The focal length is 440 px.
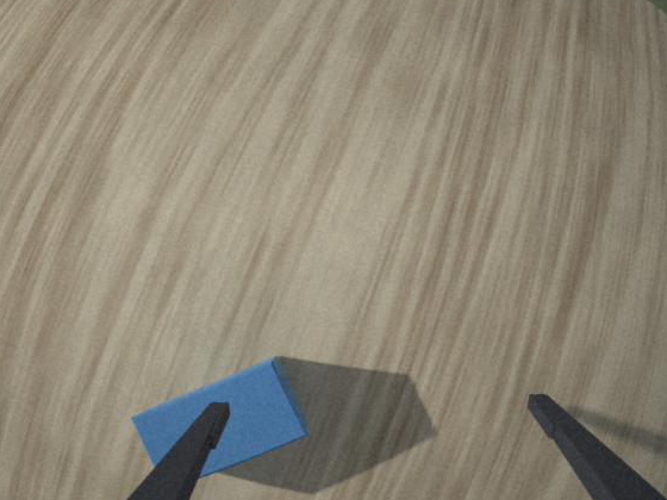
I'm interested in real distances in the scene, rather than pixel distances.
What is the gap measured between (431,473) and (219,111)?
245 mm

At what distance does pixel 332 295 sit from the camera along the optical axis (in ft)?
0.778

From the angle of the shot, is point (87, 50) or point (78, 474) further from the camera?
point (87, 50)

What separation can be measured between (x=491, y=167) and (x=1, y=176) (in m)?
0.319

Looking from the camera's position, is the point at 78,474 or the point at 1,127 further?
the point at 1,127

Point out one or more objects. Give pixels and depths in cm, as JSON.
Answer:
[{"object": "block", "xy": [248, 424], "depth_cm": 17.8}]

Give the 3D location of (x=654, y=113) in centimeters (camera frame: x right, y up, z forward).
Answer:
(26.6, 11.0, 28.6)

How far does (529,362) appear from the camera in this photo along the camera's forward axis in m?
0.239

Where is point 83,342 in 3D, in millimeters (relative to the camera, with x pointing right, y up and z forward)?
(-141, -54, 220)

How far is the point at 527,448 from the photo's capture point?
0.229 meters

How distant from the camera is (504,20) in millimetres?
286

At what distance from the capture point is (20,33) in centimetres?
25.3

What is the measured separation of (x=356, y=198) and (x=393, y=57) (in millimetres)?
103

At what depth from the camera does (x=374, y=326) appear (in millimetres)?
236

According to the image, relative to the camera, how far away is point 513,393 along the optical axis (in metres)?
0.235

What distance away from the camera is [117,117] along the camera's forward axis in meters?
0.246

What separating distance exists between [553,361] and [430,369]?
8.0cm
